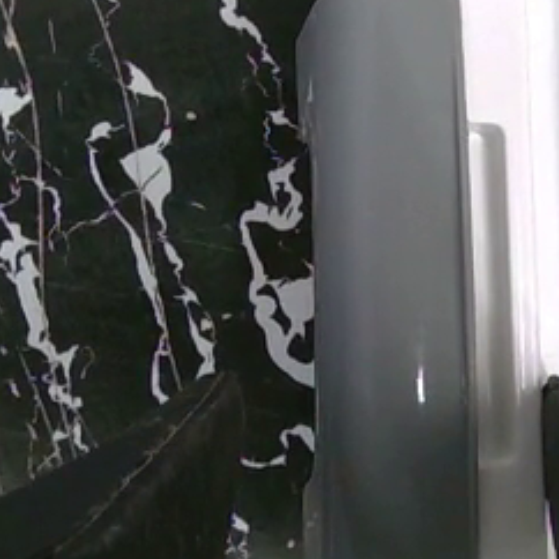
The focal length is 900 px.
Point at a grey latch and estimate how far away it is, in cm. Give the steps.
Location: (391, 488)
Endpoints: (318, 307), (470, 305)
Apparent size = √((470 − 318)² + (307 − 305)²) = 152 px
Actual size ≈ 2.3 cm
Depth = focal length × actual size ÷ apparent size = 900 × 2.3 ÷ 152 = 13.6 cm
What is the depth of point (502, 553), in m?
0.143
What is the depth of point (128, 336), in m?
0.281
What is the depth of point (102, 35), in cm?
28.9
